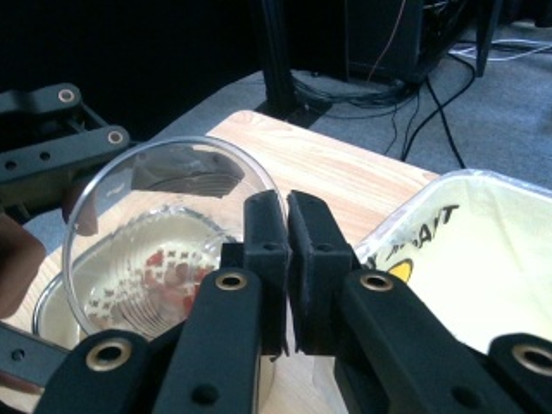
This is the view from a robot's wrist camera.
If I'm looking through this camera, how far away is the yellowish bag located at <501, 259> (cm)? I'd say 27.2 cm.
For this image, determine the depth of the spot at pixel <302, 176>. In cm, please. The camera is 48.5 cm from the spot at pixel <302, 176>.
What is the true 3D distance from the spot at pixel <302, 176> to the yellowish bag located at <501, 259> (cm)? That's roughly 25.7 cm.
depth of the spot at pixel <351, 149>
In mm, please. 506 mm, roughly.
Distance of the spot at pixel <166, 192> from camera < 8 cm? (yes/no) No.
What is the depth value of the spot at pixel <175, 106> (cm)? Depth: 141.1 cm.
